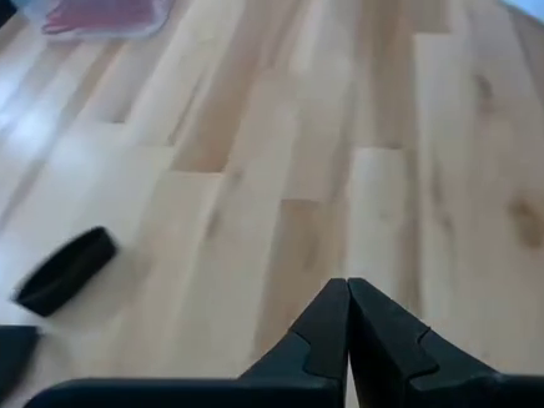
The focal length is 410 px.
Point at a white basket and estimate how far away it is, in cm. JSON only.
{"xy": [99, 20], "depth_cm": 36.6}
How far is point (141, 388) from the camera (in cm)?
3.4
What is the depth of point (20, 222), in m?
0.262
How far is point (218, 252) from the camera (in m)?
0.242
